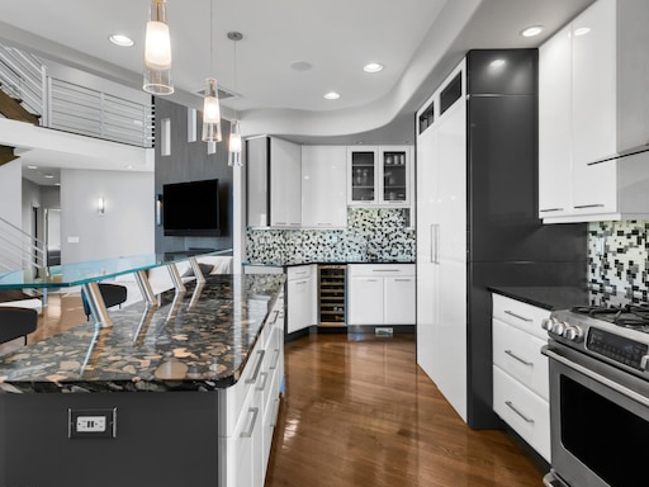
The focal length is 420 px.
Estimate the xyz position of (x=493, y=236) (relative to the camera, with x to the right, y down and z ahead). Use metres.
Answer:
(1.09, -0.04, 2.79)

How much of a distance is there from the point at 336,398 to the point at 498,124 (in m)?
2.25

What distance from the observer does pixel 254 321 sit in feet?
5.64

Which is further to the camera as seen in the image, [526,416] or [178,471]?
[526,416]

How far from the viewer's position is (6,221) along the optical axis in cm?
698

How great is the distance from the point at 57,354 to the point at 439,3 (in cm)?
278

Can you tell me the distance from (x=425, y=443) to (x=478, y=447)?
31 cm

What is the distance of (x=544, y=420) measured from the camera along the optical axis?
2.15 m

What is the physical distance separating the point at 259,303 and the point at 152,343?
788mm

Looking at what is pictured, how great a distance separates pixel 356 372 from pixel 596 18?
3046 millimetres

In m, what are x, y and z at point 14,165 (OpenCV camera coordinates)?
(-5.35, -1.34, 7.19)

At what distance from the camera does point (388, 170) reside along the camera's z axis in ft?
18.5

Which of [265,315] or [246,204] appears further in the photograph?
[246,204]

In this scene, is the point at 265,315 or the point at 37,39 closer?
the point at 265,315

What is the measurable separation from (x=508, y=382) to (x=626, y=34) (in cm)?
189

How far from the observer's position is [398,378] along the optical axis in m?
3.71

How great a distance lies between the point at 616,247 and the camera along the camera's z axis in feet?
8.22

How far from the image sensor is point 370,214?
234 inches

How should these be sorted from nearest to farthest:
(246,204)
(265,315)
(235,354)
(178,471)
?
(178,471) → (235,354) → (265,315) → (246,204)

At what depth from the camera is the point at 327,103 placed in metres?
4.85

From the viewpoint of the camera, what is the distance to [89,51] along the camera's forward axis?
130 inches

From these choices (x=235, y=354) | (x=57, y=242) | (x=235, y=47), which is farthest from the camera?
(x=57, y=242)

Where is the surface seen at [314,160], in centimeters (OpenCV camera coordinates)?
(-13, -109, 563)
